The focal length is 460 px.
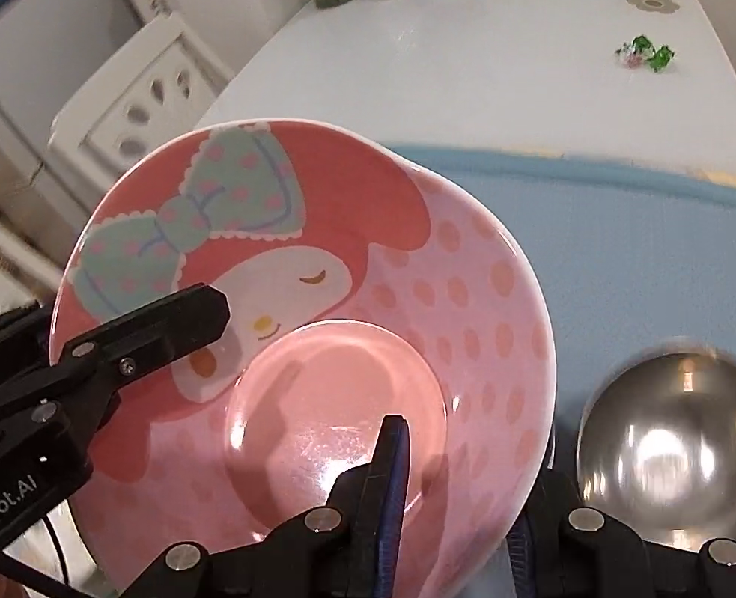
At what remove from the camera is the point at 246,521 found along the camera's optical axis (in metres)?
0.142

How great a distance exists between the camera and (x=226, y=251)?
14.7cm

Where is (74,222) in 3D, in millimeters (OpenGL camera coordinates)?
(-766, 198, -1003)

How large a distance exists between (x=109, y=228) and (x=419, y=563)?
4.98 inches

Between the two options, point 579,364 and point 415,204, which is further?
point 579,364

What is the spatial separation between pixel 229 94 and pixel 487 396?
718 mm

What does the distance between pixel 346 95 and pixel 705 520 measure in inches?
22.32

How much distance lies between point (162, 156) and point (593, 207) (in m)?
0.310

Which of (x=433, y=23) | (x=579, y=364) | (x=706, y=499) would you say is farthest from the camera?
(x=433, y=23)

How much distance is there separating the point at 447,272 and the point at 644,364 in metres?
0.144

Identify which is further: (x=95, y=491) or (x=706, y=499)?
(x=706, y=499)

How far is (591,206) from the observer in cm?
32.4

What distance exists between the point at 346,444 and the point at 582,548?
97 mm

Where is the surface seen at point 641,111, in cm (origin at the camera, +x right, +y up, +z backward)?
(26.8, 19.6, -37.9)

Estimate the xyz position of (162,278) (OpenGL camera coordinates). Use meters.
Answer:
(-0.067, 0.007, -0.139)

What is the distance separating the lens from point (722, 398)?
0.588 ft

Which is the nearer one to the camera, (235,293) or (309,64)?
(235,293)

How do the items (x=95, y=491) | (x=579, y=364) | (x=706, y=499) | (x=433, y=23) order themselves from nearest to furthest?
(x=95, y=491), (x=706, y=499), (x=579, y=364), (x=433, y=23)

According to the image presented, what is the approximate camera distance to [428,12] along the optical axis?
63.0cm

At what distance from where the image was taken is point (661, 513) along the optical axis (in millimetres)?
180

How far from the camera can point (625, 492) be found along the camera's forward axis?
0.188 meters

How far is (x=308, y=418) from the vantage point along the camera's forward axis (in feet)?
0.510

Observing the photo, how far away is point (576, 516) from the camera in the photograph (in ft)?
0.227
